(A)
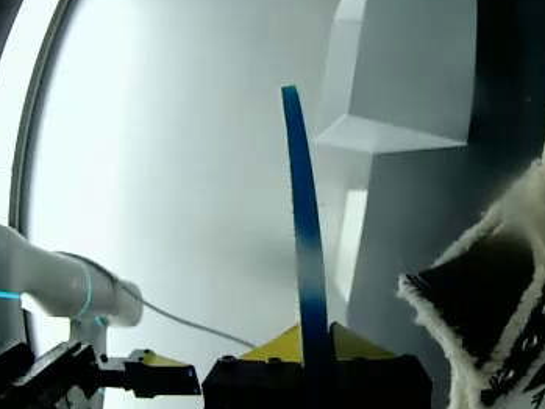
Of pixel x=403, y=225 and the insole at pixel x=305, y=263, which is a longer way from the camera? Comparing how far pixel x=403, y=225 and the insole at pixel x=305, y=263 are from the camera, the farther is pixel x=403, y=225.
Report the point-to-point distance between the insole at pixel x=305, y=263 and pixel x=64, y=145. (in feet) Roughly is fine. Going straight from the insole at pixel x=305, y=263 to pixel x=64, y=145 covers 6 ft.
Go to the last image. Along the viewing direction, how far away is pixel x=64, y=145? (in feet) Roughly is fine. Seen from the camera, pixel x=64, y=145 lies at a depth of 5 ft.
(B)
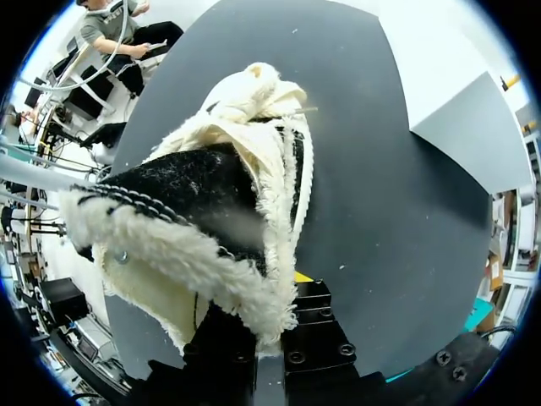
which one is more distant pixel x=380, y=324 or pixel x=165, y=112 Comparing pixel x=165, y=112 and pixel x=380, y=324, the more distant object is pixel x=165, y=112.
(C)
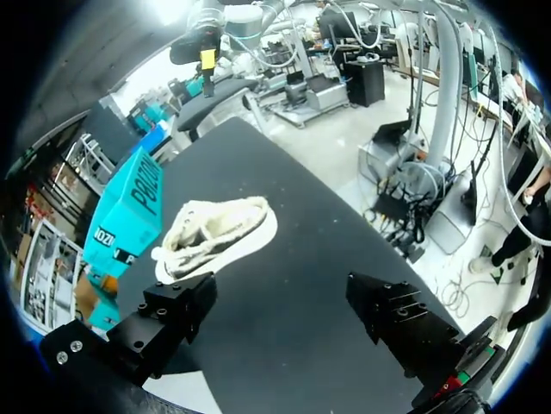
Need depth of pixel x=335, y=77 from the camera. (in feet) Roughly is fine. The depth of pixel x=335, y=77 is 5 ft.
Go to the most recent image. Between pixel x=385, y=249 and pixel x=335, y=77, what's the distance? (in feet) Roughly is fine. Pixel x=385, y=249 and pixel x=335, y=77 sit about 7 ft from each other.
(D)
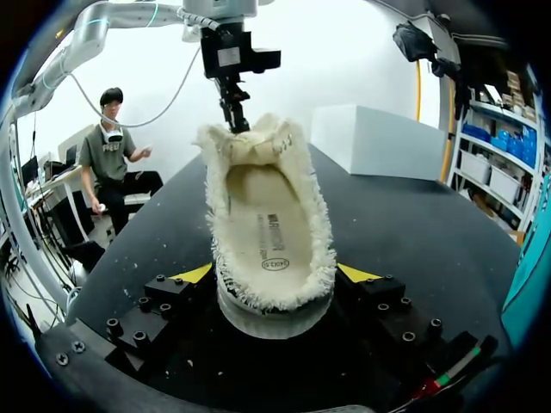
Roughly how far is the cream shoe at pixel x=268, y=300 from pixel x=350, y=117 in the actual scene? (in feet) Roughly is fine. A string stretched from the cream shoe at pixel x=268, y=300 to pixel x=350, y=117 would measure 1 ft.
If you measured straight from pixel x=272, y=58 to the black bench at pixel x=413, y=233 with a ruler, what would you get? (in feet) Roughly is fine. Measured point to point, pixel x=272, y=58 and the black bench at pixel x=413, y=233 are 1 ft apart.
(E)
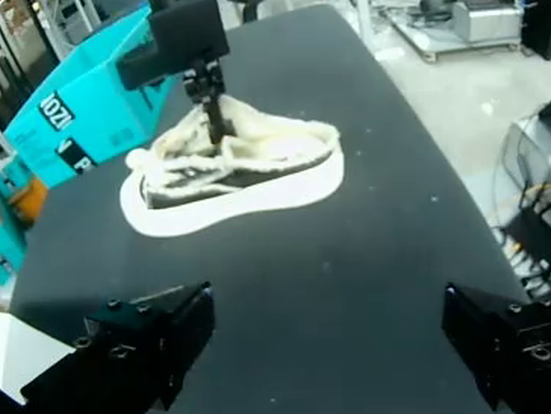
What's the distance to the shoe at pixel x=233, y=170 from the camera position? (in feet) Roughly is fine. Measured from the camera, the shoe at pixel x=233, y=170 is 1 ft away.
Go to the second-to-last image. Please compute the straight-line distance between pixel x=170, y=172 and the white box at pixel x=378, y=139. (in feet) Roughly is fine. Pixel x=170, y=172 and the white box at pixel x=378, y=139 sit about 6 ft from each other.
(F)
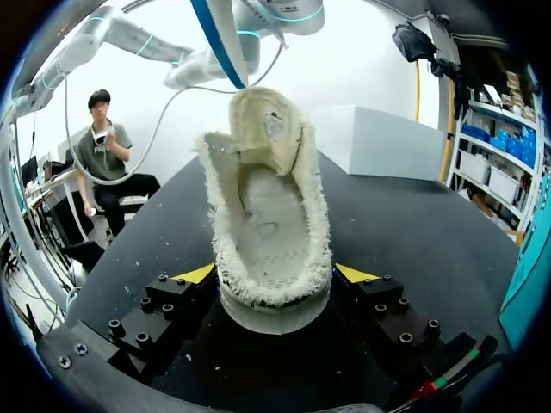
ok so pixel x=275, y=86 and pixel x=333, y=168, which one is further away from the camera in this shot Of pixel x=275, y=86 and pixel x=333, y=168, the one sitting further away is pixel x=275, y=86.
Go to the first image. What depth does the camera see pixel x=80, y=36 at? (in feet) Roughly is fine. Pixel x=80, y=36 is at a depth of 5 ft.
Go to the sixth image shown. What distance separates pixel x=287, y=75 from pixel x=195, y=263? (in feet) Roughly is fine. Going straight from pixel x=287, y=75 to pixel x=195, y=263 covers 5 ft.
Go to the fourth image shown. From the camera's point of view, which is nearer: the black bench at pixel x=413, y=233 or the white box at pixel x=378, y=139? Looking at the black bench at pixel x=413, y=233 and the white box at pixel x=378, y=139, what sits nearer the lens is the black bench.
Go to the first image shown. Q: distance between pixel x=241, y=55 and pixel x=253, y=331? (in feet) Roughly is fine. Straight-line distance, pixel x=241, y=55 to pixel x=253, y=331: 5 ft.
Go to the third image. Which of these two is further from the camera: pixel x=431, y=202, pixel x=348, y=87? Ranking pixel x=431, y=202 and pixel x=348, y=87 by depth, the farther comes out as pixel x=348, y=87.
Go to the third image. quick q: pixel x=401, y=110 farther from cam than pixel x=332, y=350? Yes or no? yes
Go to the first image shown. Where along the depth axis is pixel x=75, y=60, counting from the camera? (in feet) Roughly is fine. Measured from the camera, pixel x=75, y=60 is 5 ft away.
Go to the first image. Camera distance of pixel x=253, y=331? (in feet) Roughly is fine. Looking through the camera, pixel x=253, y=331 is about 5 ft away.
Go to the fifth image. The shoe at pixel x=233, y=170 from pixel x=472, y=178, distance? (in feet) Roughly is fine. Measured point to point, the shoe at pixel x=233, y=170 and pixel x=472, y=178 are 3 ft apart.
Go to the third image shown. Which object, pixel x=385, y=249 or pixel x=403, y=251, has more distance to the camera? Seen from the camera, of pixel x=385, y=249 and pixel x=403, y=251 the further one is pixel x=403, y=251.
